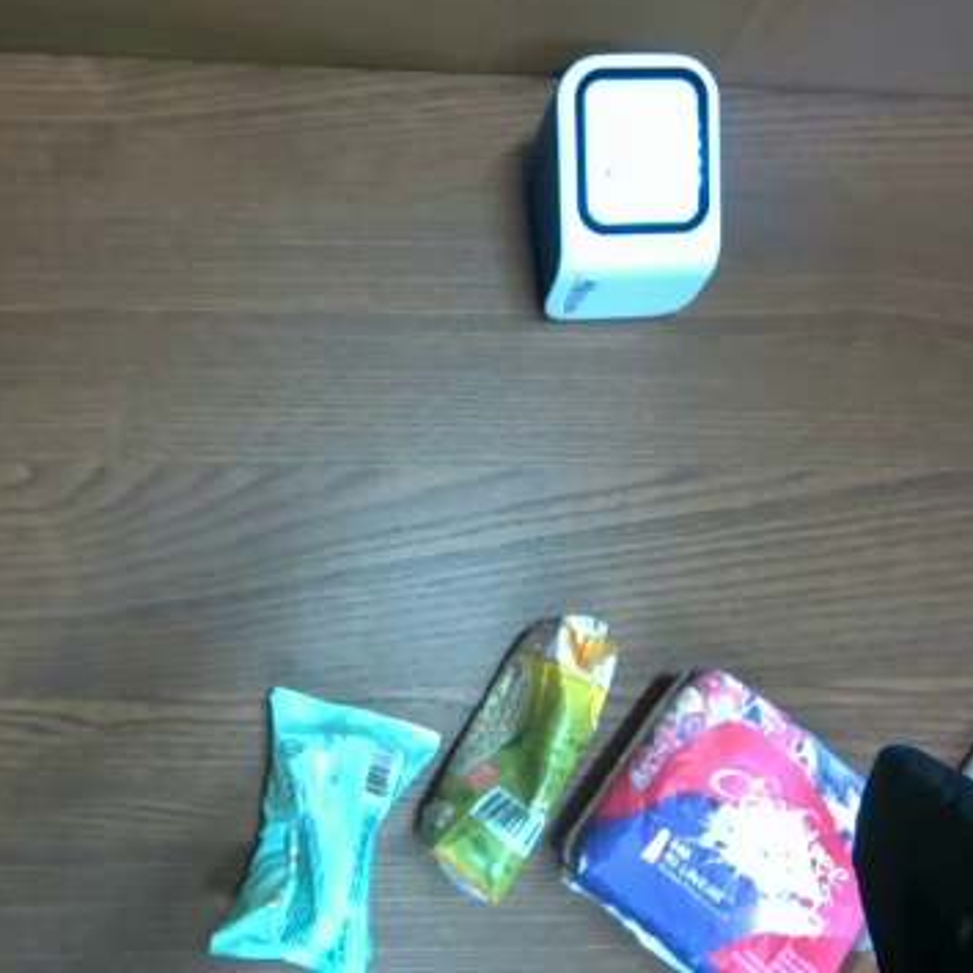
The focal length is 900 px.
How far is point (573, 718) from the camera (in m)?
0.416
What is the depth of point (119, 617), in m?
0.466
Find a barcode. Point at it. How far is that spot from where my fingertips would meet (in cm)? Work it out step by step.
Where the fingertips would meet: at (364, 797), depth ≈ 9.5 cm
Barcode: at (498, 809), depth ≈ 40.5 cm
Forward = object depth - fingertip depth = 40.5 - 9.5 = 31.0 cm
Right of the fingertips ≈ 5.8 cm
Down from the fingertips ≈ 11.5 cm
Total distance = √(forward² + right² + down²) = √(31.0² + 5.8² + 11.5²) = 33.6 cm
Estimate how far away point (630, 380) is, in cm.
52.2
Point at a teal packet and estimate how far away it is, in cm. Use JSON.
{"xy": [353, 754], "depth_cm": 43.3}
